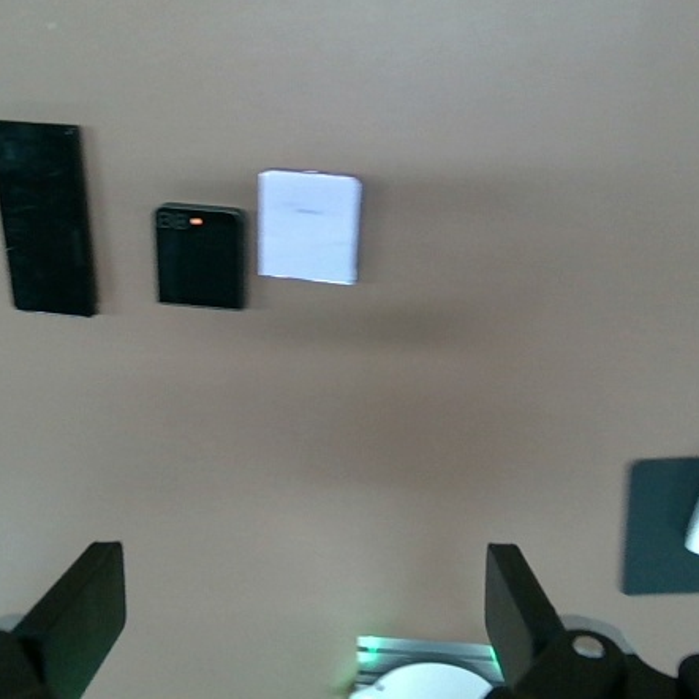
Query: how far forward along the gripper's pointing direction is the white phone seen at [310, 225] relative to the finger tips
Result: For the fingertips to be even with the white phone seen at [310, 225], the arm must advance 0.321 m.
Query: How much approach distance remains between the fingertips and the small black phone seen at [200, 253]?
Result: Counting only the direction the gripper points, the small black phone seen at [200, 253] is ahead of the jaw tips by 0.335 m.
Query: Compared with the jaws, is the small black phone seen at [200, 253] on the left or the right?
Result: In the photo, the small black phone seen at [200, 253] is found to the left of the gripper.
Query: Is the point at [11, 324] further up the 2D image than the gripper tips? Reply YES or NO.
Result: YES.
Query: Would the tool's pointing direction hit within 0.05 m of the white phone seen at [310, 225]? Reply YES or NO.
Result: NO
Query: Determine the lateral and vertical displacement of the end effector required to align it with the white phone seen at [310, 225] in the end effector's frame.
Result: To line the gripper up with the white phone seen at [310, 225] in its own frame, it should move 0.017 m left and 0.112 m up.
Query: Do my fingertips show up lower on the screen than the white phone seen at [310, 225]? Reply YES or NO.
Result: YES.
